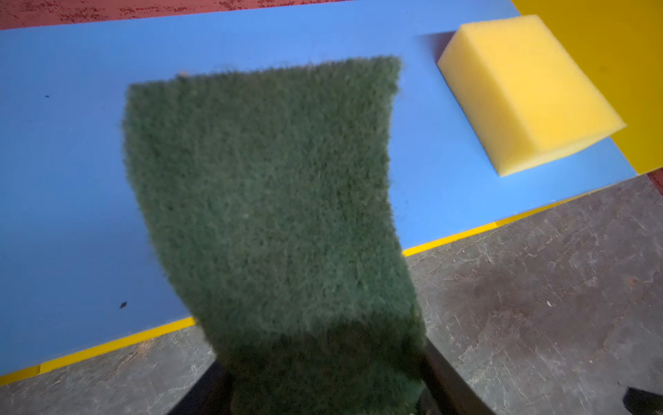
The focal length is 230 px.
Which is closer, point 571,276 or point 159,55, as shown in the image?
point 159,55

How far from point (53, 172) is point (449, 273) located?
34.6 centimetres

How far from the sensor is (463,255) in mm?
290

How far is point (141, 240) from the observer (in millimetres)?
122

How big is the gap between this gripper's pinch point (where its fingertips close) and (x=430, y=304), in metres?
0.214

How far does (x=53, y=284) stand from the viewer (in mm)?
111

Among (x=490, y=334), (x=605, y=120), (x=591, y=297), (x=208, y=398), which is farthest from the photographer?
(x=591, y=297)

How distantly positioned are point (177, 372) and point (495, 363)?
326mm

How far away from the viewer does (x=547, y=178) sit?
0.533 feet

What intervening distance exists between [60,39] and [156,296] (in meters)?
0.180

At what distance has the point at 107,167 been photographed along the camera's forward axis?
0.132m

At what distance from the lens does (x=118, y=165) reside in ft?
0.437

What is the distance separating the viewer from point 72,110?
0.141 m

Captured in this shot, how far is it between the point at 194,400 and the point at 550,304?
38.0 cm

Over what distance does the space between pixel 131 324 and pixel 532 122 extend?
0.775ft

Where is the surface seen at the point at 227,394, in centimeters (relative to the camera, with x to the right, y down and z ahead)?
(-3.0, 5.3, 7.0)

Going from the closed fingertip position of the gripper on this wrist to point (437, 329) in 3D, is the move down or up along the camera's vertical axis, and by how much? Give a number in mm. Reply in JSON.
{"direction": "down", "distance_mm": 78}

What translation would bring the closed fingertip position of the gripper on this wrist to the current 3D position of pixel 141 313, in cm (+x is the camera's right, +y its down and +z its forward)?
(-9.0, -0.3, 1.6)

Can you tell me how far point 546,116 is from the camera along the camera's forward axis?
0.141 m

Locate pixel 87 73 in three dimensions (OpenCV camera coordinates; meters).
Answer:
(-0.156, -0.080, 0.151)

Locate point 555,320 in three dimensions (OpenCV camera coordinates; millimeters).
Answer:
(269, 127, 276)

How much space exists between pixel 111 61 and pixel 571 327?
0.502 m

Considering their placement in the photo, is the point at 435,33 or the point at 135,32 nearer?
the point at 135,32

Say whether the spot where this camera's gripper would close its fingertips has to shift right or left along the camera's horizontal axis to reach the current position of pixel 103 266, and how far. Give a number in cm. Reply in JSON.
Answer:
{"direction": "left", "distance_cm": 11.3}

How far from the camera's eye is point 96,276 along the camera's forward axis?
114mm

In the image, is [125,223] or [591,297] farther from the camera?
[591,297]

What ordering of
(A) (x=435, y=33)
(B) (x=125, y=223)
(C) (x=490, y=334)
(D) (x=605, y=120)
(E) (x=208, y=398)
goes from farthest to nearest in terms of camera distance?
1. (C) (x=490, y=334)
2. (A) (x=435, y=33)
3. (D) (x=605, y=120)
4. (B) (x=125, y=223)
5. (E) (x=208, y=398)
